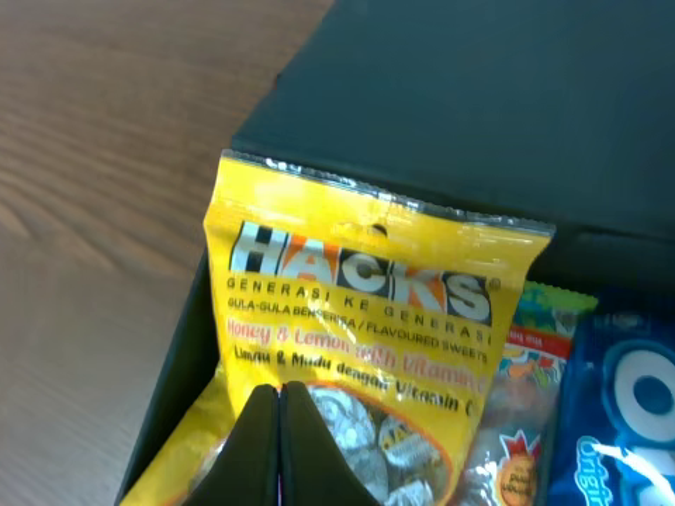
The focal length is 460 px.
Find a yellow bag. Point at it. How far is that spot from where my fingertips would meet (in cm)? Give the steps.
Where the fingertips would meet: pixel (271, 418), depth ≈ 9.5 cm
Yellow bag: pixel (369, 279), depth ≈ 14.8 cm
Ahead = object depth − fingertip depth = 14.8 − 9.5 = 5.3 cm
Right of the fingertips ≈ 3.1 cm
Down from the fingertips ≈ -2.6 cm
Straight-line distance = √(ahead² + right² + down²) = √(5.3² + 3.1² + (-2.6)²) = 6.7 cm
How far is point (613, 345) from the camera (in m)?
0.165
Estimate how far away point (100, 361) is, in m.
0.260
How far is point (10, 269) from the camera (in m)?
0.294
